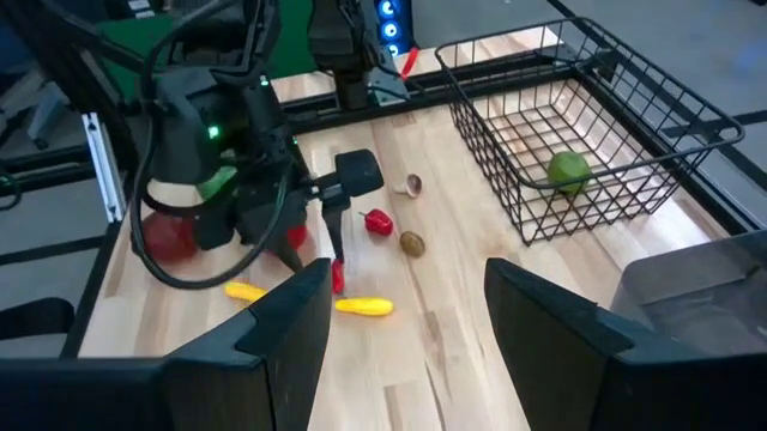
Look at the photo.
**Question:** I need the distance between the fingertips and the yellow vegetable located at (361, 305). Round it. Don't use digits.
**Answer:** thirty-one centimetres

